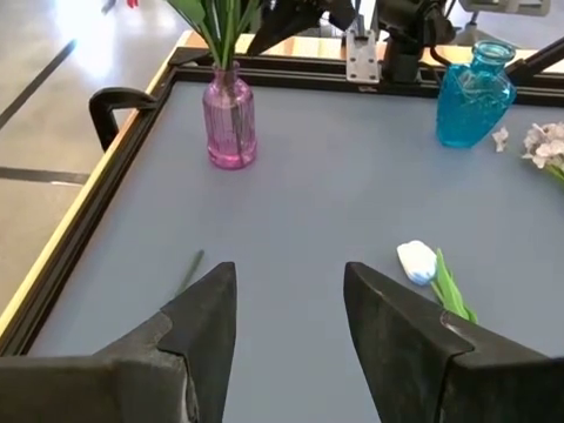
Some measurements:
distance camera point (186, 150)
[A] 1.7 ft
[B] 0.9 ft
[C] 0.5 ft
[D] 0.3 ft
A
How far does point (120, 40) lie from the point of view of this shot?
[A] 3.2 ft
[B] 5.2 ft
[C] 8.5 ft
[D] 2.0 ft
C
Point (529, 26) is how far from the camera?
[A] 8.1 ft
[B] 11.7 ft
A
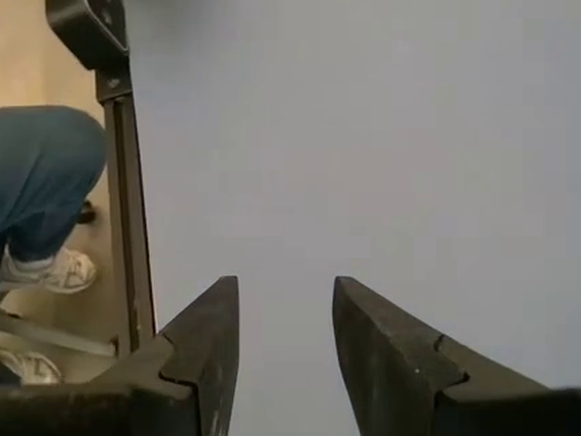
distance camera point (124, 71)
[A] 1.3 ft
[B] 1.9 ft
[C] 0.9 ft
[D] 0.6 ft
C
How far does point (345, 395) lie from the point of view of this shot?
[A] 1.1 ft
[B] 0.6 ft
B
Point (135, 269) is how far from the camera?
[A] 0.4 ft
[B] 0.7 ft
B
